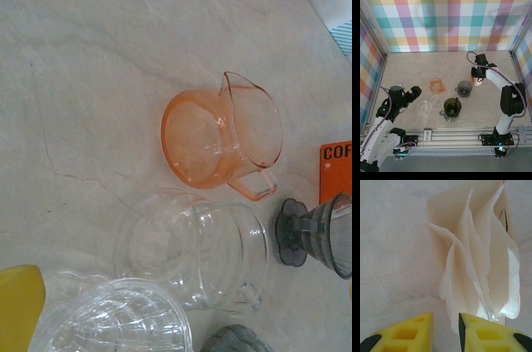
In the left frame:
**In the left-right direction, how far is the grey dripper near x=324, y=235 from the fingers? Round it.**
15 cm to the right

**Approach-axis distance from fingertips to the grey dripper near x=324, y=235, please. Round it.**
21 cm

